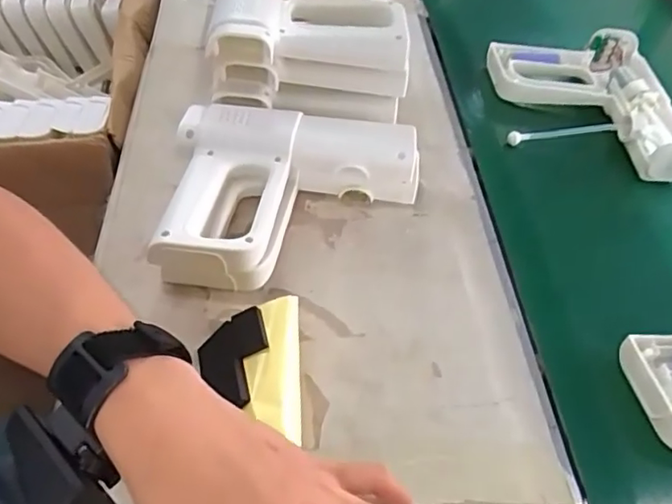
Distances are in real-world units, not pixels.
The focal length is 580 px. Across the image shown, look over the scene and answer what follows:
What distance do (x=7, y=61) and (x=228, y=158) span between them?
41.7 centimetres

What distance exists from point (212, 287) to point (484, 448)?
0.232 meters

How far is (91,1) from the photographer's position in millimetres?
792

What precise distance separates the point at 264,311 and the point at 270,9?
301 mm

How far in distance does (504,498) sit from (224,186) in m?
0.316

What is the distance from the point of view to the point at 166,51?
64.7 centimetres

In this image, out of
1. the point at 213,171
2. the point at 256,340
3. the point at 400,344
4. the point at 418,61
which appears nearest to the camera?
the point at 256,340

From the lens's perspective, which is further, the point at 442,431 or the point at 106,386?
the point at 442,431

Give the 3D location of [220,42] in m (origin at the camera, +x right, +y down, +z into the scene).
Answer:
(-0.101, -0.183, 0.494)

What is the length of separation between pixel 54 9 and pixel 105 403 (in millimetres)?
732

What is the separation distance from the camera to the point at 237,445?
24.4 cm

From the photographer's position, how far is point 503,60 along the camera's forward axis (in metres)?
0.690

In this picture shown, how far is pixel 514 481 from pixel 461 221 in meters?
0.219

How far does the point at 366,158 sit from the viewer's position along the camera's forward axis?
0.502 metres

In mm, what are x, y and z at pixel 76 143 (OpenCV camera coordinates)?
(-242, -101, 522)

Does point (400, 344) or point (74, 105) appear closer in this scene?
point (400, 344)

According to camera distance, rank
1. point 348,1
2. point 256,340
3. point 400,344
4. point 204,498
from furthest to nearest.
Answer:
1. point 348,1
2. point 400,344
3. point 256,340
4. point 204,498

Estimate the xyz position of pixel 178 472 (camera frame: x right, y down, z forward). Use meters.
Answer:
(-0.064, 0.089, 0.234)

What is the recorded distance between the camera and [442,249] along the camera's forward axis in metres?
0.504

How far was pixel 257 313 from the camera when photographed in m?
0.396

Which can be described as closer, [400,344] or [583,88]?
[400,344]

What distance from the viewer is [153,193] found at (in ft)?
1.677

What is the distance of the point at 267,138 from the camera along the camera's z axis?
49.6cm
